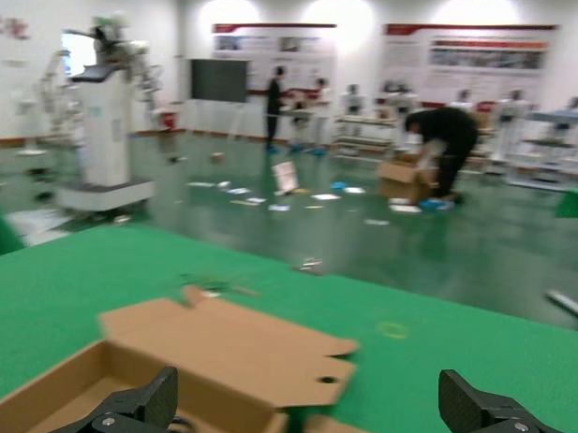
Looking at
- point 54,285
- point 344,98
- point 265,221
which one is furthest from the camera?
point 344,98

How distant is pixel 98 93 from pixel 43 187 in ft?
5.076

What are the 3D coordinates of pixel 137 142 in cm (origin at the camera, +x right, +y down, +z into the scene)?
(-271.6, -132.4, 654.4)

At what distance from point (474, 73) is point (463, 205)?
2.806 meters

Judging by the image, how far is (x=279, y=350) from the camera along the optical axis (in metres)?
0.508

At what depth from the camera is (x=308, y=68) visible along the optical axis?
655.1 centimetres

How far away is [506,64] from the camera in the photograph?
18.460 feet

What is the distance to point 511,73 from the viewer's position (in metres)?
5.630

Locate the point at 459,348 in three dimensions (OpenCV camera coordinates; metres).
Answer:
(0.264, 0.204, 0.562)

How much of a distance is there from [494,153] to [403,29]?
2464 millimetres

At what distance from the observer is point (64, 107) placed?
5608 mm

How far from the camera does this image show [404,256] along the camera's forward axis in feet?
9.481

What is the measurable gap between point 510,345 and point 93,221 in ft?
10.331

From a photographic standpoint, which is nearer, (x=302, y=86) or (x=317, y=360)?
(x=317, y=360)

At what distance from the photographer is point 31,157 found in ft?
16.157

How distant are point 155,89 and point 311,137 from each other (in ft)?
12.259

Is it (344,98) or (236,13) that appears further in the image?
(236,13)

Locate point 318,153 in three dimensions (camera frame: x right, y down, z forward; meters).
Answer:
(0.520, -1.090, 6.413)

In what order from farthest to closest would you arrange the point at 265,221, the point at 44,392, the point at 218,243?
1. the point at 265,221
2. the point at 218,243
3. the point at 44,392

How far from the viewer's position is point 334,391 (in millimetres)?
411

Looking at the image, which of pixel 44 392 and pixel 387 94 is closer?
pixel 44 392

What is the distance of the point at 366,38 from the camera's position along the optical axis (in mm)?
6138

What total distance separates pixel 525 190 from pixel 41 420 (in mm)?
5913
